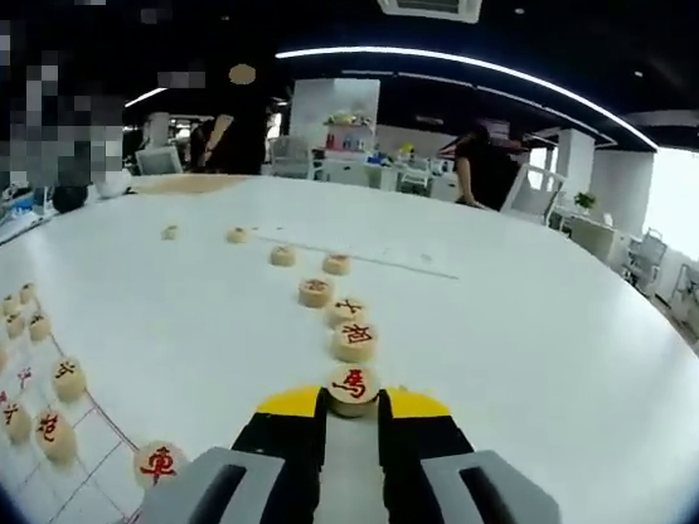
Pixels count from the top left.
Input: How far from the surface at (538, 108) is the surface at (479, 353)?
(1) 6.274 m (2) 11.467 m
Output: 1
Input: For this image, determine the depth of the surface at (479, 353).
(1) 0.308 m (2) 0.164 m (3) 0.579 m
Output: 2
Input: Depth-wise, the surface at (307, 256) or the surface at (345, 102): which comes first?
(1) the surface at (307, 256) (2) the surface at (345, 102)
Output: 1
